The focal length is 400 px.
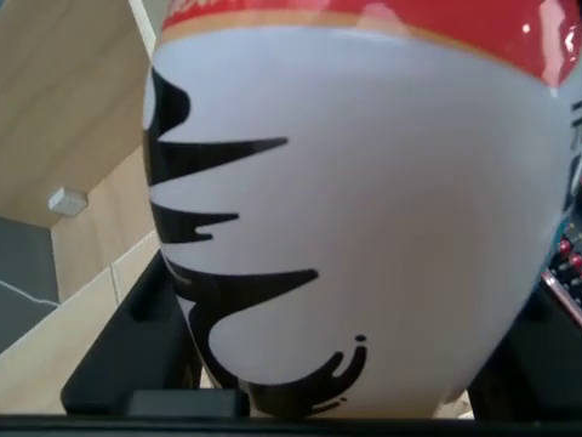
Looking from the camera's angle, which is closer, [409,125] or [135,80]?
[409,125]

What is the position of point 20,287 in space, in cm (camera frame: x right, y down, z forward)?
(-78.2, 19.8, 116.4)

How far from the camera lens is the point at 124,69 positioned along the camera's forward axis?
1048 millimetres

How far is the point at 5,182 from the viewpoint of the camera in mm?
1169

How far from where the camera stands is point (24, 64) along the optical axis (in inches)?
37.73

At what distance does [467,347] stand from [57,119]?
4.075 feet

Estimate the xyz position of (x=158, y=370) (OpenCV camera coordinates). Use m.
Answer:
(-0.023, 0.027, 0.070)

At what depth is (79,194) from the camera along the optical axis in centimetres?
128.3

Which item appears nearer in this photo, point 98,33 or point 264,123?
point 264,123

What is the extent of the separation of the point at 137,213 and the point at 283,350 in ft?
3.867

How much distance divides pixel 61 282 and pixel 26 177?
1.096 ft

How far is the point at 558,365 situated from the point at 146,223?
3.764 ft

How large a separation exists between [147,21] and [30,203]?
3.146 ft

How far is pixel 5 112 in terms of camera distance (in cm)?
102.3

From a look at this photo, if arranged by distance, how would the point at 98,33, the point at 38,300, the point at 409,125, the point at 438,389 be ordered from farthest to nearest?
the point at 38,300
the point at 98,33
the point at 438,389
the point at 409,125

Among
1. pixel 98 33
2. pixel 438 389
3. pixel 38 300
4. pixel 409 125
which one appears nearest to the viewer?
pixel 409 125

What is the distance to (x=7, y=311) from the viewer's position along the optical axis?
3.617 feet

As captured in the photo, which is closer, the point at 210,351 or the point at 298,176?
the point at 298,176

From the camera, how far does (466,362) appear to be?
0.071 meters

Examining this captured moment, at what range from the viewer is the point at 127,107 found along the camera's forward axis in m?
1.130

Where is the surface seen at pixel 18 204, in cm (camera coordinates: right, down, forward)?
(-83.7, -4.3, 124.0)

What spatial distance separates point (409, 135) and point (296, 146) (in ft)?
0.047

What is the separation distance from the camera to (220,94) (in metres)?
0.053
